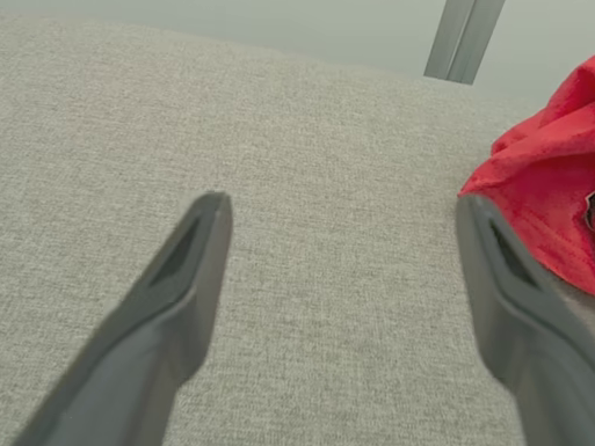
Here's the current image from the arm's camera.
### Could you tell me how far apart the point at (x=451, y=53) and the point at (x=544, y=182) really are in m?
0.549 m

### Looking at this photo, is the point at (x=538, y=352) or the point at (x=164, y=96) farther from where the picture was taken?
the point at (x=164, y=96)

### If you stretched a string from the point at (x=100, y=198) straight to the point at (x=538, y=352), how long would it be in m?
0.237 m

